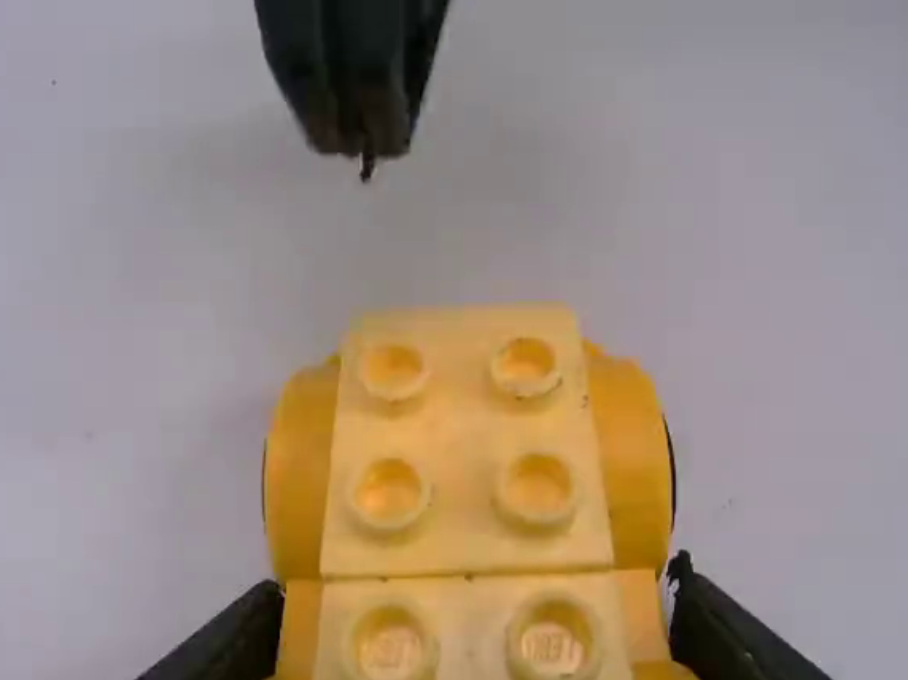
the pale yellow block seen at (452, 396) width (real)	2.9 centimeters
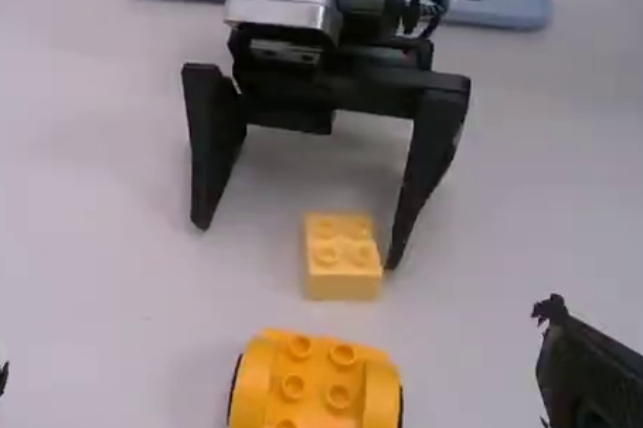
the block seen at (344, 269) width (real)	3.3 centimeters
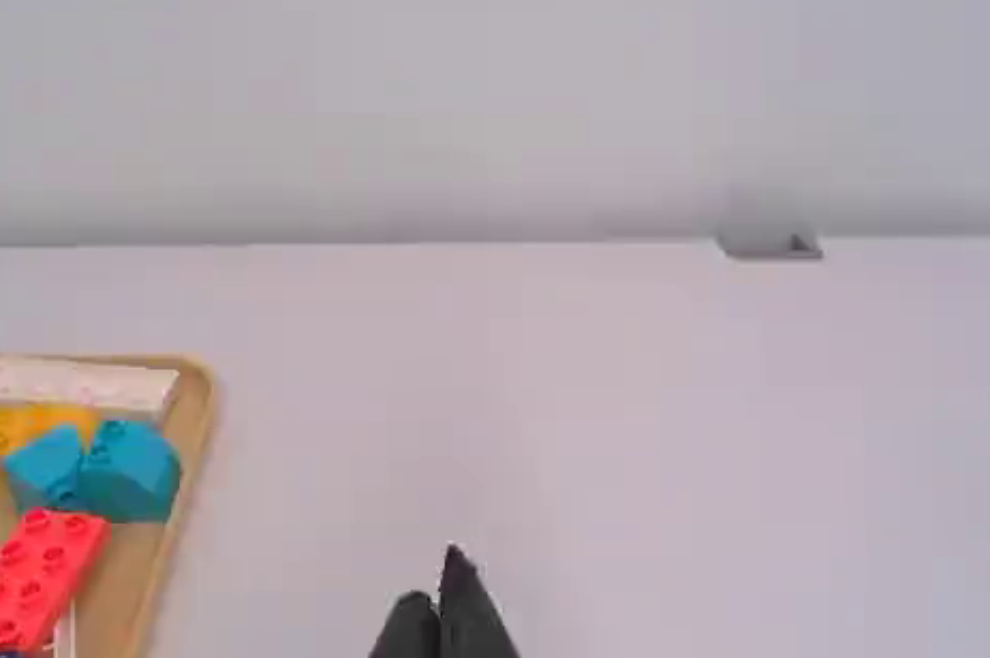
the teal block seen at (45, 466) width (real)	3.0 centimeters
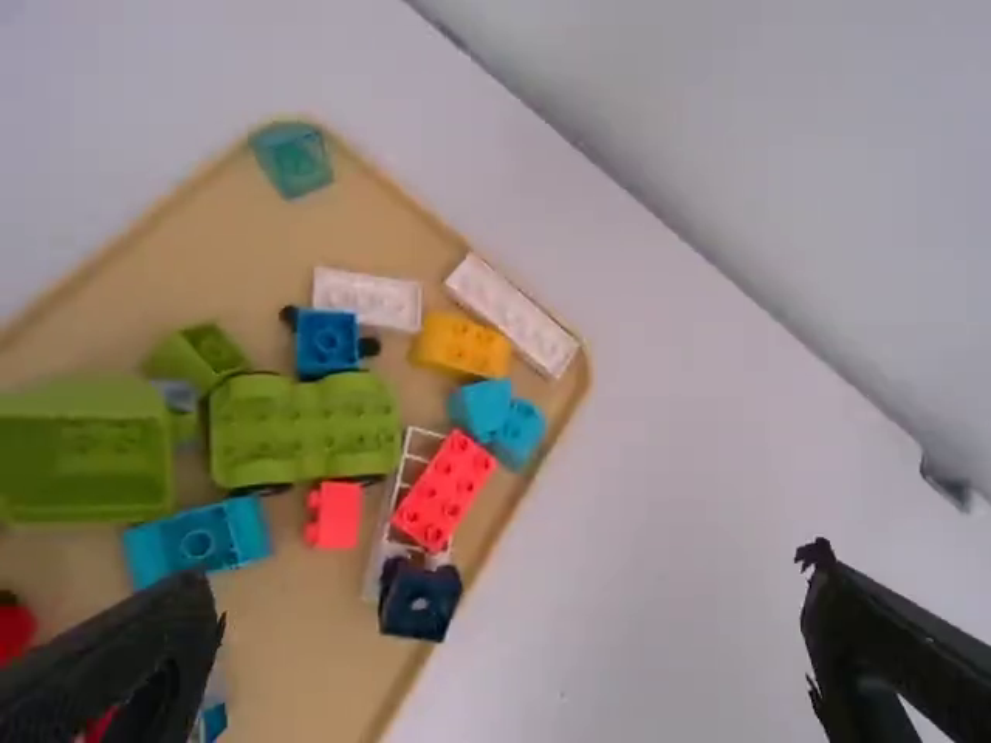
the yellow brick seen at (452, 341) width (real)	3.1 centimeters
